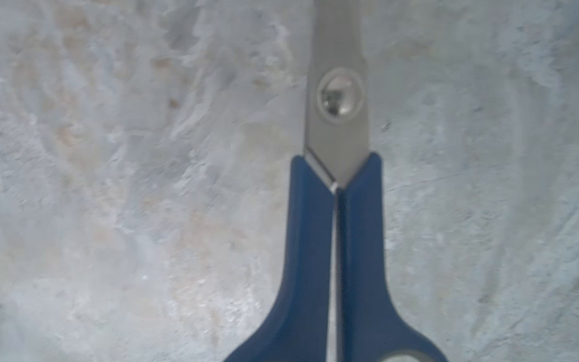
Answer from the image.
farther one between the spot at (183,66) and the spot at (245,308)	The spot at (245,308)
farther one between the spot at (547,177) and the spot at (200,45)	The spot at (547,177)
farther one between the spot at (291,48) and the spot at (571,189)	The spot at (571,189)
